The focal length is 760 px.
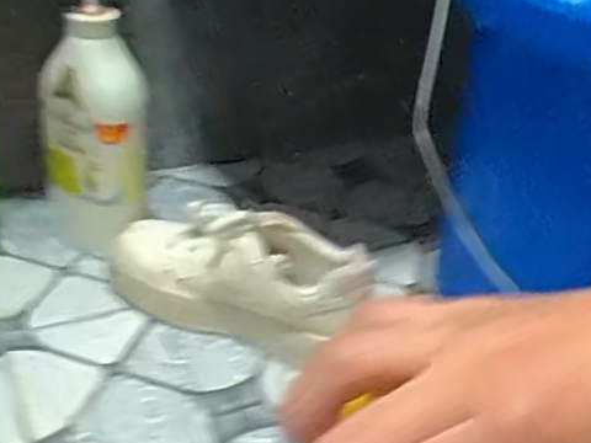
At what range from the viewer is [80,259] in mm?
735

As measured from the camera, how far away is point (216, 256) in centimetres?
62.8

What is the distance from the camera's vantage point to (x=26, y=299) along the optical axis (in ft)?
2.286

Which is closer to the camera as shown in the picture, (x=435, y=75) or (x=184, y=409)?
(x=435, y=75)

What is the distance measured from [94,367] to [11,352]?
70 millimetres

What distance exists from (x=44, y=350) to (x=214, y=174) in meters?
0.350

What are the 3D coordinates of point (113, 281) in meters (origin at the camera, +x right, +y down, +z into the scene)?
(-0.167, 0.055, 0.695)

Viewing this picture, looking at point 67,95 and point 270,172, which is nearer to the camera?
point 67,95

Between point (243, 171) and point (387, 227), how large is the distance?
19.6cm

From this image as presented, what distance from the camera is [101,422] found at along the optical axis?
0.568 metres

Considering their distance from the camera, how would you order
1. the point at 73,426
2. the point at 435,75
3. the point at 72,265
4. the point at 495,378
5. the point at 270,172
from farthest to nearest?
the point at 270,172, the point at 72,265, the point at 73,426, the point at 435,75, the point at 495,378

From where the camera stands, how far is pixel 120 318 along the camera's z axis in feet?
2.208

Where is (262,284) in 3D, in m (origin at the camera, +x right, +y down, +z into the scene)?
(-0.027, 0.051, 0.619)

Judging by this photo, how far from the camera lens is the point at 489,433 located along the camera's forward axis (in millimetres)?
168

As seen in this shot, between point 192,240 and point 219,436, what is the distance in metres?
0.172

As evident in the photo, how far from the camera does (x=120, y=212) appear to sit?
71.4cm

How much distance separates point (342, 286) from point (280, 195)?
1.096 feet

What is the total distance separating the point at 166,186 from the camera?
2.950ft

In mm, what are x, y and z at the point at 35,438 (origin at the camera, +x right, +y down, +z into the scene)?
(-189, 158, 549)

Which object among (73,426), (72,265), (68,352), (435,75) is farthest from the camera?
(72,265)

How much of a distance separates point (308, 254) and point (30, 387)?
24.8cm

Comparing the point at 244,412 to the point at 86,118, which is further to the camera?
the point at 86,118

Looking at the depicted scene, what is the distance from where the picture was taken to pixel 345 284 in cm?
60.3
